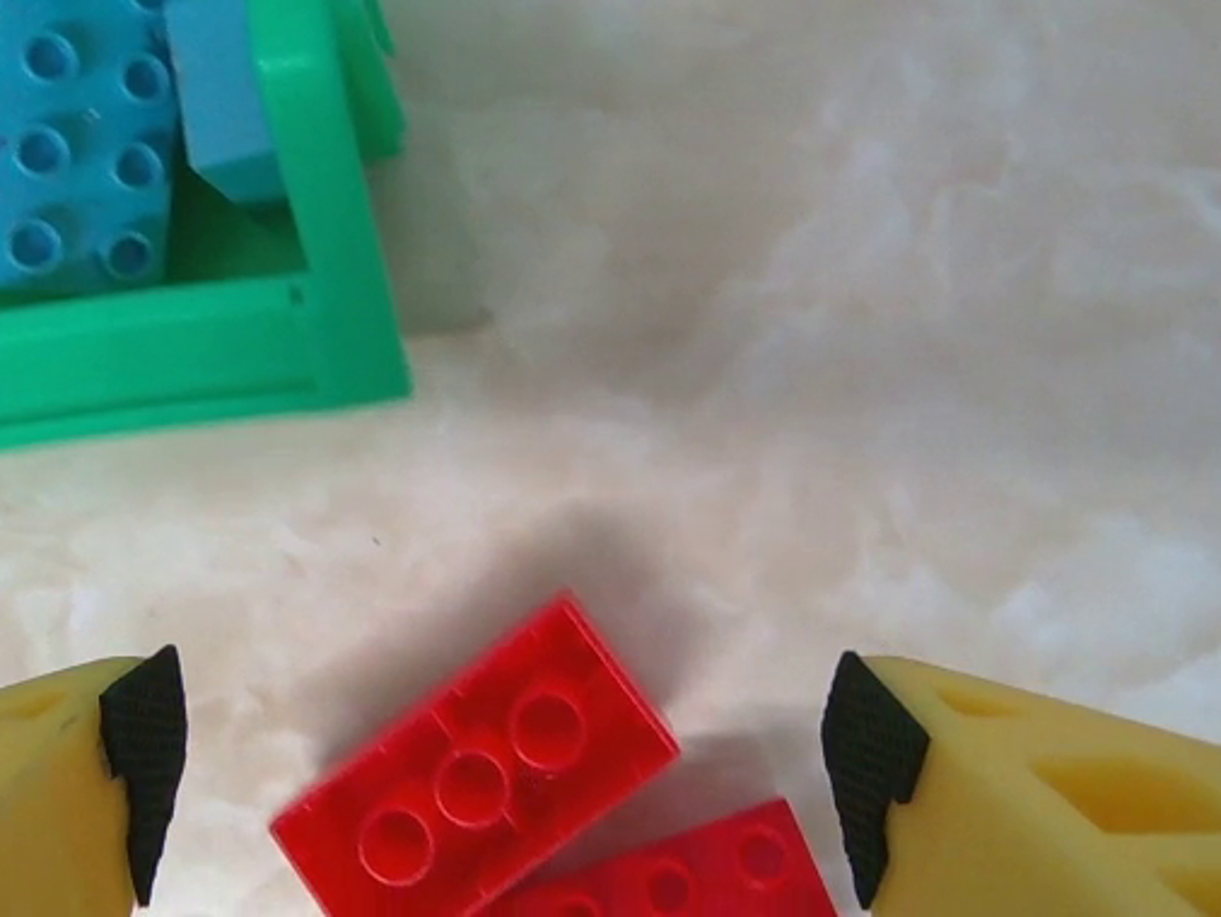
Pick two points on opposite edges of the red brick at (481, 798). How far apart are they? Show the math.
Real size ≈ 3.2 cm
Edges: (413, 709), (535, 868)
Size in pixels = √((535 − 413)² + (868 − 709)²) = 200 px
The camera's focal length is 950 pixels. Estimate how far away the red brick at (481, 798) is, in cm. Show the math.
Depth = focal length × real size / size in pixels = 950 × 3.2 / 200 = 15.2 cm
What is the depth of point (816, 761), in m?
0.17
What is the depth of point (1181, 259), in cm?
18.0
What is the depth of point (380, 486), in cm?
18.9
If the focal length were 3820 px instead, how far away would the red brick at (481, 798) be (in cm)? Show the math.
Depth = focal length × real size / size in pixels = 3820 × 3.2 / 200 = 61.1 cm
